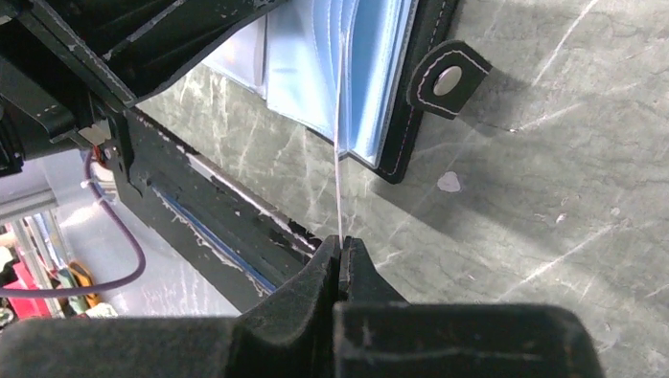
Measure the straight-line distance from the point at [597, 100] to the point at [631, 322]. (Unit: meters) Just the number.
0.075

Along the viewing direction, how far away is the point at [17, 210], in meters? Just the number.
0.704

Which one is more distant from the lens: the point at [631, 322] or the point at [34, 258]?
point at [34, 258]

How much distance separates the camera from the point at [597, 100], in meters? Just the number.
0.118

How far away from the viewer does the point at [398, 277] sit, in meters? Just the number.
0.205

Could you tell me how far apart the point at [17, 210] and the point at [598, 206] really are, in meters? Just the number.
0.831

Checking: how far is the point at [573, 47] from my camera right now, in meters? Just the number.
0.118

